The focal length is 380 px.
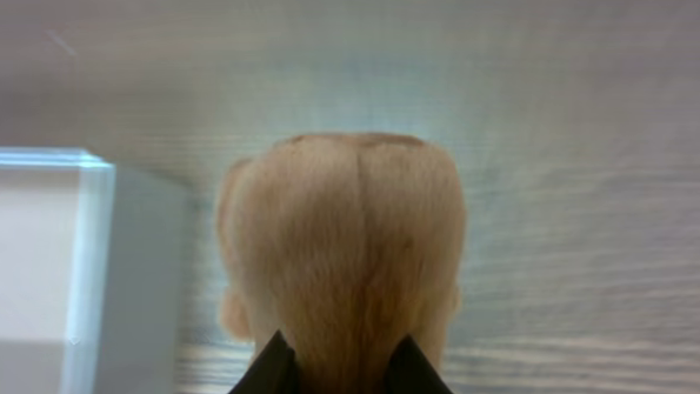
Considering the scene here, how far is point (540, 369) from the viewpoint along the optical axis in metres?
0.26

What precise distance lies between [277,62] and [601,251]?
0.885 feet

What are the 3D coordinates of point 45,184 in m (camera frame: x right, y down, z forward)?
(-0.229, -0.010, 0.277)

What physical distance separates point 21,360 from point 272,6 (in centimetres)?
31.7

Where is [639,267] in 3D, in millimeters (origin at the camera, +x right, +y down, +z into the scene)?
(198, 48, 266)

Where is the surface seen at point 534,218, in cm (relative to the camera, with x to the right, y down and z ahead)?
(12.9, 1.5, 27.1)

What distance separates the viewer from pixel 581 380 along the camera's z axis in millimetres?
257

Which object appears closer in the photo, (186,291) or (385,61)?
(186,291)

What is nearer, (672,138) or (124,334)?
(124,334)

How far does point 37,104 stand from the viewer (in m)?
0.29

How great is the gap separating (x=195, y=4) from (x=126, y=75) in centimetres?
7.8

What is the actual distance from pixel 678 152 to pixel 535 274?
135 millimetres

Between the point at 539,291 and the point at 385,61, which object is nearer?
the point at 539,291

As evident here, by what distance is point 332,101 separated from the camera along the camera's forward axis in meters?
0.28

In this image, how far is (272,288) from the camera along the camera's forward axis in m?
0.08

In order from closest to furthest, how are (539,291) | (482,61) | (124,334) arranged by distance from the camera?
(124,334) → (539,291) → (482,61)

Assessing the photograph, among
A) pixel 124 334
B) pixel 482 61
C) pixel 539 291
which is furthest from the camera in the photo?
pixel 482 61

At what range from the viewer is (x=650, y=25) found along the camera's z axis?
0.943 ft

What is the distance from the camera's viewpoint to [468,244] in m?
0.27

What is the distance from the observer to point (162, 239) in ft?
0.82

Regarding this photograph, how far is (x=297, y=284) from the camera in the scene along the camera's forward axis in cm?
8.1

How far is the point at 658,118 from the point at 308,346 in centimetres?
31.9

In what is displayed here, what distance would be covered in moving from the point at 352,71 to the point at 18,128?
0.860 ft
